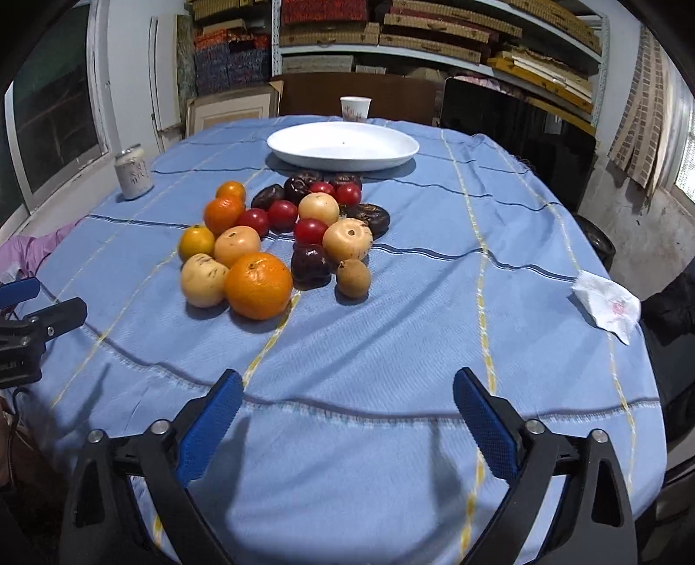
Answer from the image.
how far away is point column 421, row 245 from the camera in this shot 9.8 inches.
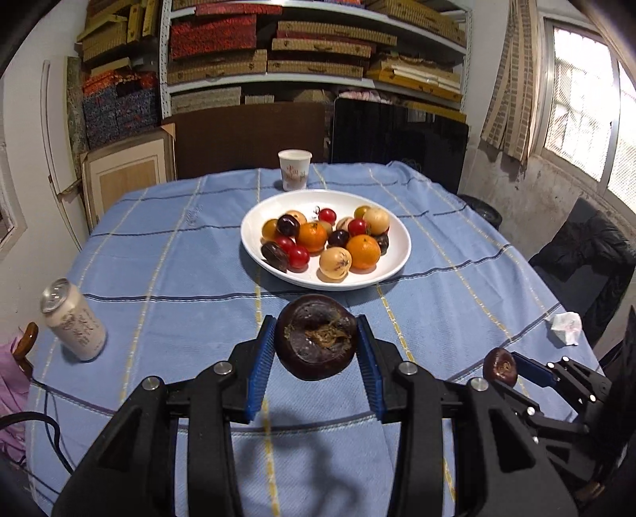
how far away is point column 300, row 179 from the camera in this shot 20.1 inches.
